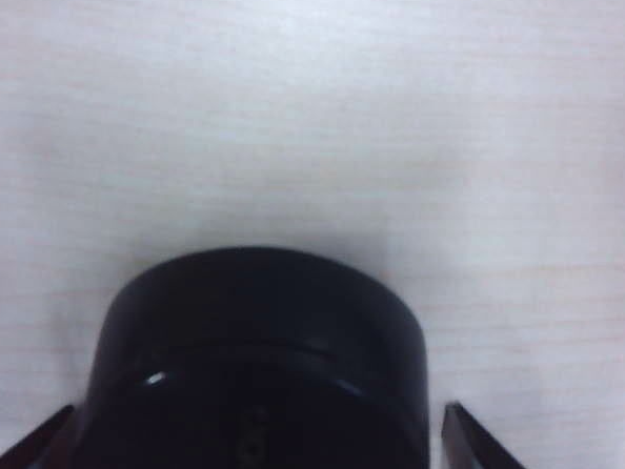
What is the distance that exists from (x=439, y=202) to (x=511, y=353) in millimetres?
39

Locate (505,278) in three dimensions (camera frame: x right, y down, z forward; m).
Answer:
(0.040, 0.009, 0.101)

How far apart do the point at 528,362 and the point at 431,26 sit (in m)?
0.07

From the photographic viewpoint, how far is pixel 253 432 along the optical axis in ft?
0.23

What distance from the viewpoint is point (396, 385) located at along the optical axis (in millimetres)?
78

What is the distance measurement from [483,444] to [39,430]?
79mm

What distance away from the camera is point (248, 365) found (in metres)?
0.07

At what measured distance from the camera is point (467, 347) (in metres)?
0.10

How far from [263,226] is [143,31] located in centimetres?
4.2

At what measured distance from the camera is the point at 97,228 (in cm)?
9.5

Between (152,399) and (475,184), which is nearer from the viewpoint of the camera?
(152,399)

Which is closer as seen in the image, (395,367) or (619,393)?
(395,367)

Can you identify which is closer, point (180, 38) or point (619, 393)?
point (180, 38)

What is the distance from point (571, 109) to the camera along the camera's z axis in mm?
91

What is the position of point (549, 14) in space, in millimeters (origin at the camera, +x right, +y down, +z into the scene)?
(43, -40, 87)

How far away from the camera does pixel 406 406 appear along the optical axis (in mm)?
78

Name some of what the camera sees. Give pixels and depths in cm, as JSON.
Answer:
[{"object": "black mouse", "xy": [261, 364], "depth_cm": 7.0}]

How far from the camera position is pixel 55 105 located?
8.8 centimetres
